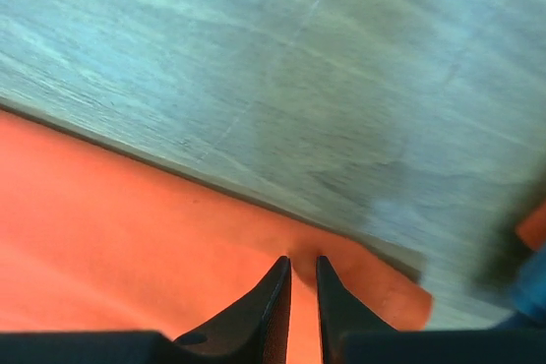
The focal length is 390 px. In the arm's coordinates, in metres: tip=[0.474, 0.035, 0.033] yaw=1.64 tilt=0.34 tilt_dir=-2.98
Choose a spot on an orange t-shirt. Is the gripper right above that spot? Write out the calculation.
Orange t-shirt: pixel (119, 222)
Going straight down, the gripper lands at: (303, 256)
Offset right in the image ≈ -0.073 m
Offset up in the image ≈ 0.012 m
Image right, in the arm's axes = (cos(yaw), sin(yaw)) = (cos(1.64), sin(1.64)) = (-0.069, 0.998)
Image up, in the arm's axes = (-sin(yaw), cos(yaw)) = (-0.998, -0.069)
Move = offset right × image right + offset up × image up = -0.073 × (-0.069, 0.998) + 0.012 × (-0.998, -0.069) = (-0.007, -0.074) m
Goal = tip + move = (0.474, 0.035) + (-0.007, -0.074) = (0.467, -0.039) m
Length of the move = √((-0.007)² + (-0.074)²) = 0.074 m
Lined up (within 0.02 m)? 0.074 ≥ 0.02, so no
